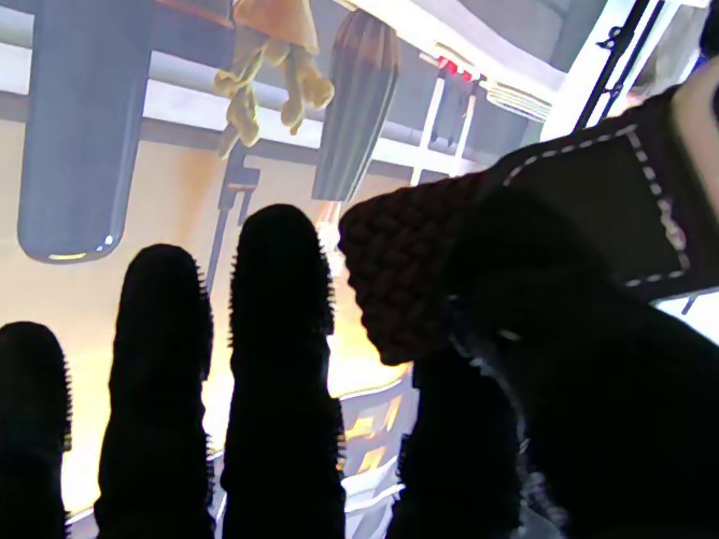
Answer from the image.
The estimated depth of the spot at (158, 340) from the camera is 103mm.
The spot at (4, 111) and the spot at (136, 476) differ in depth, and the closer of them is the spot at (136, 476).
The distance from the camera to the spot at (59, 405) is 102mm.
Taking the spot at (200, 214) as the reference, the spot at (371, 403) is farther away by 505mm.
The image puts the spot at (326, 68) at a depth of 584mm.
